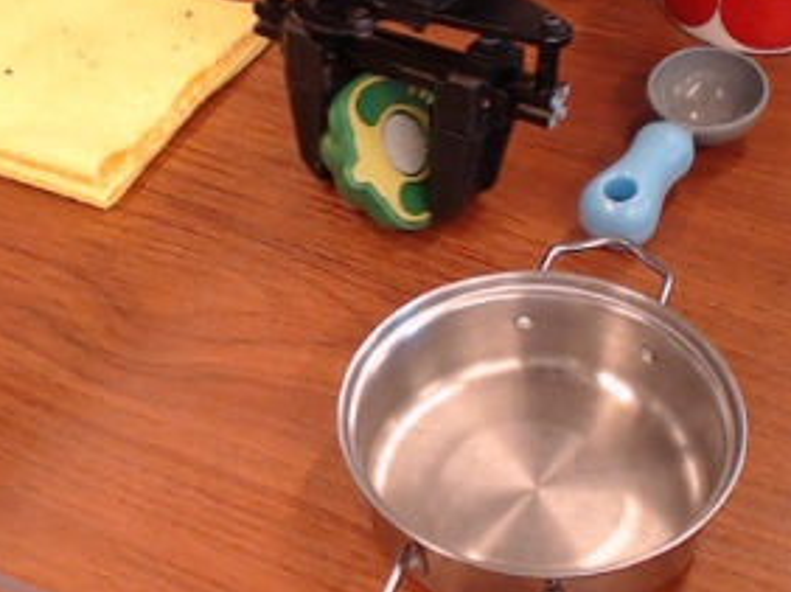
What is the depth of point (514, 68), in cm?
48.0
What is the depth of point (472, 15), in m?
0.467
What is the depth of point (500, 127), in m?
0.486
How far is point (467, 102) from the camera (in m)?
0.474
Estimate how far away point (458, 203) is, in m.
0.496
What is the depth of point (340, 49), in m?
0.501
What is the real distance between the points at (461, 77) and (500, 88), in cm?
1.2
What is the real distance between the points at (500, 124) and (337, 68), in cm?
5.4
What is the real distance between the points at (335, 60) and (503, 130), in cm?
5.4
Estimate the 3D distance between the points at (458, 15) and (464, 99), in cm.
2.3
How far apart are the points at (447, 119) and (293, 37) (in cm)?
5.4
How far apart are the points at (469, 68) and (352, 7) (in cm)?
5.4
